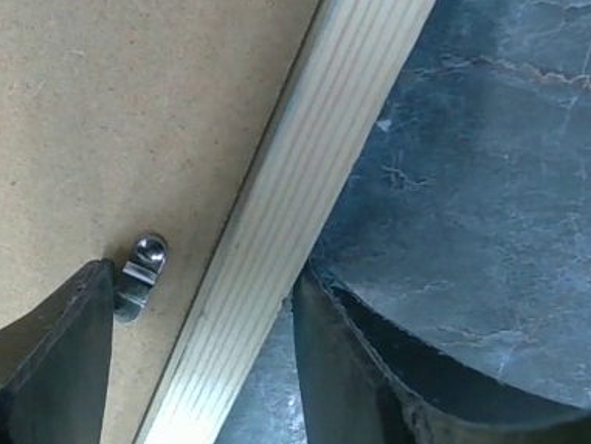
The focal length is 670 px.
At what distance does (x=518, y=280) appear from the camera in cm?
15.2

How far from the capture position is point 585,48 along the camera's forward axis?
130 millimetres

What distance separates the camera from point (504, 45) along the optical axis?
0.131 metres

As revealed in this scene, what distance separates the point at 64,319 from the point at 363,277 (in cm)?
7.4

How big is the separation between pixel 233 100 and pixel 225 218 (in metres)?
0.027

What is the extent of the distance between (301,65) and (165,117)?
0.030 meters

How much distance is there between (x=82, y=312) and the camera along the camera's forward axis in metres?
0.105

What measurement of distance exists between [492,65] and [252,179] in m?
0.051

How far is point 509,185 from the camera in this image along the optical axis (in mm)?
143

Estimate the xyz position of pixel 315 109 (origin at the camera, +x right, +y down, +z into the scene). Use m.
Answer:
(0.003, -0.022, 0.130)

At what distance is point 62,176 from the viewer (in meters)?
0.142

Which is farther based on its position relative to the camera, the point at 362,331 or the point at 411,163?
the point at 411,163

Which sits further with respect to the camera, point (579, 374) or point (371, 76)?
point (579, 374)

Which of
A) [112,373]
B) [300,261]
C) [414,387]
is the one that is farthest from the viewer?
[112,373]

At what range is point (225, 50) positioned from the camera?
130mm

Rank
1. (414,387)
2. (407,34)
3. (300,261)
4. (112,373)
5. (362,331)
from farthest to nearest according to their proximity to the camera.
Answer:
(112,373) → (300,261) → (407,34) → (362,331) → (414,387)

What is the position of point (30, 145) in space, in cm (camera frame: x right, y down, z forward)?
(-5.8, -1.7, 13.9)

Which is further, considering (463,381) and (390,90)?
(390,90)

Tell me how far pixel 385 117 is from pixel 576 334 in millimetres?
65

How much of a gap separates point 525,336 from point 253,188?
0.231 ft

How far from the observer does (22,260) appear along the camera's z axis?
0.497 ft

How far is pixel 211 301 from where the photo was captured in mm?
149

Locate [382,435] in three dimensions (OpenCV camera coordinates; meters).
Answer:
(0.009, 0.022, 0.072)
